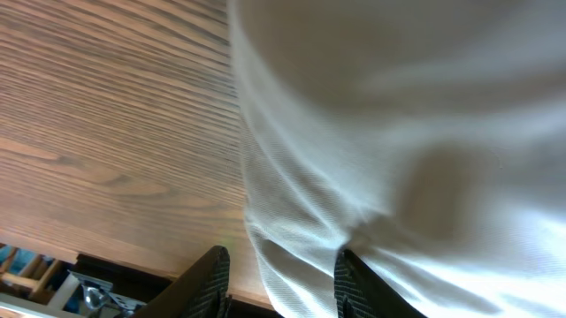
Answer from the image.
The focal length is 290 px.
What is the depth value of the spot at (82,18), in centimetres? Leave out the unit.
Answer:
9.9
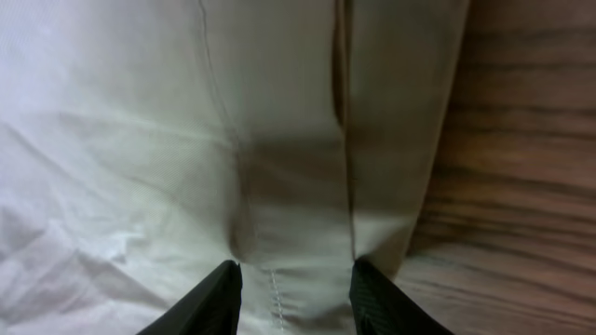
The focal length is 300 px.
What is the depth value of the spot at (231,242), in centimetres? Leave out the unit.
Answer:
9.7
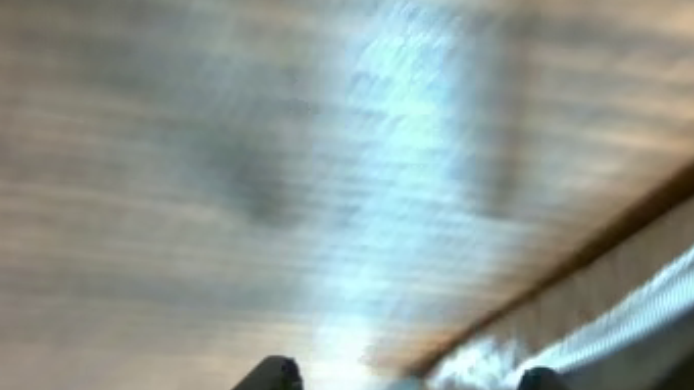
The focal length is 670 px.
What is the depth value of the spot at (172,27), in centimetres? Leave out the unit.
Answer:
7.6
